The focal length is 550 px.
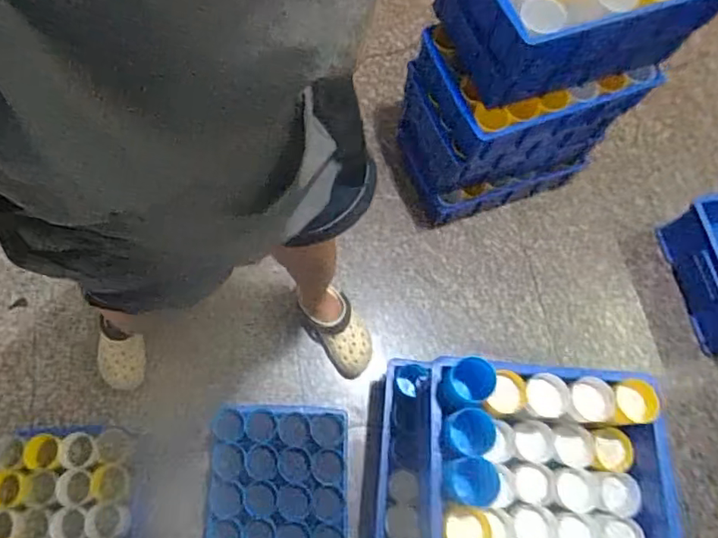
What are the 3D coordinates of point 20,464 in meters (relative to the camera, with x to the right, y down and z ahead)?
(-0.627, 0.361, 0.987)

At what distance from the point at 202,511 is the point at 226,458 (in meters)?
0.190

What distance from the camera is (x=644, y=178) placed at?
143.2 cm

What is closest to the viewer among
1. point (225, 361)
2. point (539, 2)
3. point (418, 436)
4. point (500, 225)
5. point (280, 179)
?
point (280, 179)

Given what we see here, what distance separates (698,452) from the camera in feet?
4.056

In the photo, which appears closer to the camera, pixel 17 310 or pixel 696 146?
pixel 17 310

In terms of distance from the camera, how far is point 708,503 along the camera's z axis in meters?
1.218

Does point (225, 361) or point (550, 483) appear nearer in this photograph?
point (550, 483)

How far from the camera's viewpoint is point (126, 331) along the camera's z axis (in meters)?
1.187

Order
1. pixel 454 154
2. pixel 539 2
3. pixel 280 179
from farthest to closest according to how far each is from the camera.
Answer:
pixel 454 154, pixel 539 2, pixel 280 179

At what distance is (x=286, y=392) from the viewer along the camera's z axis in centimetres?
121.9

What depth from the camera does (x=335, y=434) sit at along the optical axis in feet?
3.572

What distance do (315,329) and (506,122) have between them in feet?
2.017

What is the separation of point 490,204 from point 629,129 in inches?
17.24

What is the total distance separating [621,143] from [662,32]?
1.850ft

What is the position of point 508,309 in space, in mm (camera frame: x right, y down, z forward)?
(343, 92, 1319)

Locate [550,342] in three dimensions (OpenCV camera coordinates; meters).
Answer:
(0.429, 0.165, 1.296)

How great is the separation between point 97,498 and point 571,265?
1.135m

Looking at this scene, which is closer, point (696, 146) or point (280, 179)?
point (280, 179)

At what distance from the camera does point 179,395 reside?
117.2 centimetres

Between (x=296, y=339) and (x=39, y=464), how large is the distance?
0.560 meters

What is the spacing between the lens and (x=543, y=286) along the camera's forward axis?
1.339m

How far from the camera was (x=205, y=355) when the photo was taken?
122.0cm
